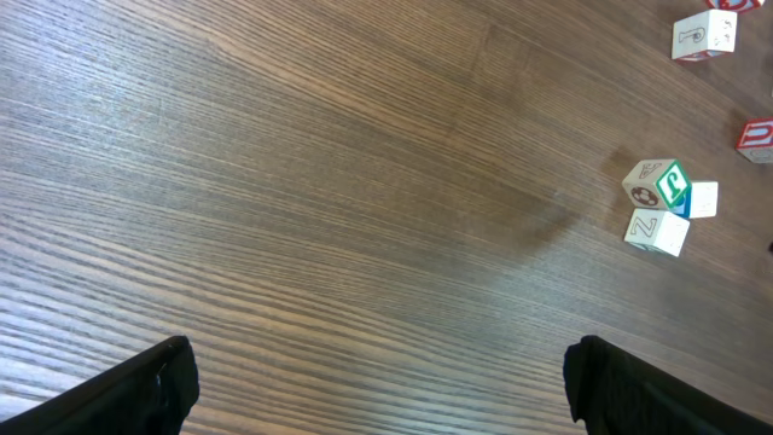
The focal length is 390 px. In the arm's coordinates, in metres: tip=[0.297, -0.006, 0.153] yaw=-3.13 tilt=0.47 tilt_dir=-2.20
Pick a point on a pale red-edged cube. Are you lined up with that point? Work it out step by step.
Pale red-edged cube: at (755, 140)
Spot straight below the gripper: (309, 248)
Error right in the image ≈ 0.402 m
Error up in the image ≈ 0.085 m
Image right, in the arm's axes = (cos(yaw), sin(yaw)) = (cos(-3.13), sin(-3.13)) = (-1.000, -0.012)
Image up, in the arm's axes = (-sin(yaw), cos(yaw)) = (0.012, -1.000)
Move = error right × image right + error up × image up = 0.402 × (-1.000, -0.012) + 0.085 × (0.012, -1.000) = (-0.401, -0.090) m
Goal = tip + move = (0.297, -0.006) + (-0.401, -0.090) = (-0.104, -0.096) m
Distance to move = √((-0.401)² + (-0.090)²) = 0.411 m
Lined up (within 0.02 m)? 0.411 ≥ 0.02, so no
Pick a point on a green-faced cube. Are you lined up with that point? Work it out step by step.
Green-faced cube: at (656, 185)
Spot straight below the gripper: (309, 248)
Error right in the image ≈ 0.263 m
Error up in the image ≈ 0.044 m
Image right, in the arm's axes = (cos(yaw), sin(yaw)) = (cos(-3.13), sin(-3.13)) = (-1.000, -0.012)
Image up, in the arm's axes = (-sin(yaw), cos(yaw)) = (0.012, -1.000)
Move = error right × image right + error up × image up = 0.263 × (-1.000, -0.012) + 0.044 × (0.012, -1.000) = (-0.262, -0.047) m
Goal = tip + move = (0.297, -0.006) + (-0.262, -0.047) = (0.035, -0.053) m
Distance to move = √((-0.262)² + (-0.047)²) = 0.266 m
Lined up (within 0.02 m)? 0.266 ≥ 0.02, so no
